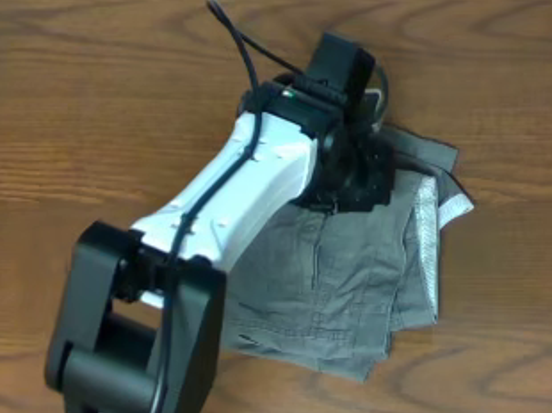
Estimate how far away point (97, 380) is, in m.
0.506
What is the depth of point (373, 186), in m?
0.807
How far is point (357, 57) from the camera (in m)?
0.721
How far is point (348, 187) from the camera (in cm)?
79.0
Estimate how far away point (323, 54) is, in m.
0.712
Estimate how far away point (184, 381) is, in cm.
49.4
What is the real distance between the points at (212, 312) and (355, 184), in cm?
32.8
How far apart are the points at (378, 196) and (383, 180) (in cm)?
1.7
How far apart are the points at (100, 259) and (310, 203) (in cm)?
36.2
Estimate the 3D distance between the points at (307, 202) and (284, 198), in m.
0.204
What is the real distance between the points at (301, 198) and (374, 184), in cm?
8.0
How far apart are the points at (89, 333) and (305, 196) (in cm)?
36.9
